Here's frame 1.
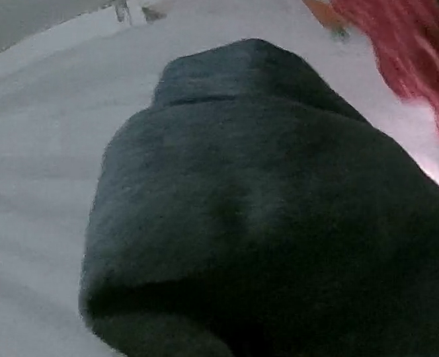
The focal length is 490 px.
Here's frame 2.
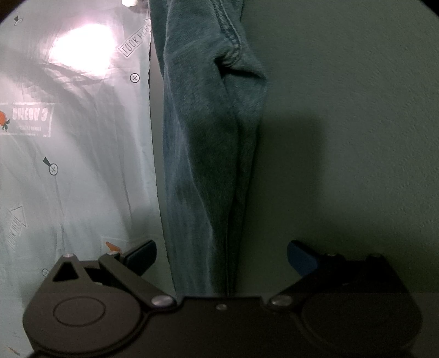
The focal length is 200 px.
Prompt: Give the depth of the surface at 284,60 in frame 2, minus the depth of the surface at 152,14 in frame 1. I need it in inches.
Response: -23 in

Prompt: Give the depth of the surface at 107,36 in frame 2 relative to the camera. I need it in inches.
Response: about 13 in

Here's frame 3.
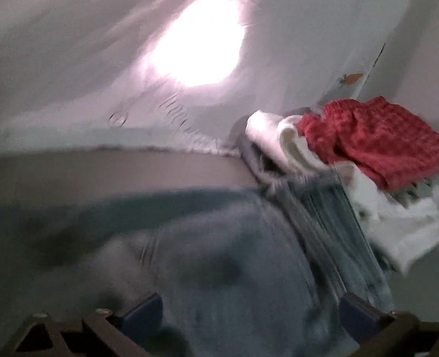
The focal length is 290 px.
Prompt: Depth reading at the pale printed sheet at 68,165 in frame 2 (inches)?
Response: about 14 in

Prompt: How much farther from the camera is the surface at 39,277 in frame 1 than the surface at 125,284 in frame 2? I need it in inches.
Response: 29 in

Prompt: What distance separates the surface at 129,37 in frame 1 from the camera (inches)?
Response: about 29 in

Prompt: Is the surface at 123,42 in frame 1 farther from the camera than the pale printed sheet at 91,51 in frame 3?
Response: yes

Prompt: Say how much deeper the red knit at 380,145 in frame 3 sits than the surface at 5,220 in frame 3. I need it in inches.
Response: about 4 in

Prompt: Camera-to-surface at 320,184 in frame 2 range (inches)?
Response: about 5 in

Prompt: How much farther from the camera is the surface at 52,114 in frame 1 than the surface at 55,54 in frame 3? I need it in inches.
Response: 19 in

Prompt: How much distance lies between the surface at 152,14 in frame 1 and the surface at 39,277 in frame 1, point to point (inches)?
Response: about 19 in

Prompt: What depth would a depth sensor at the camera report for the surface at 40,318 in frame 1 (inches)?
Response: about 32 in

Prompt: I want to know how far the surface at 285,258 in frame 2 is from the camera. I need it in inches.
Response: about 6 in

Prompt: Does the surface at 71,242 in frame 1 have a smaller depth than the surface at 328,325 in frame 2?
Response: no

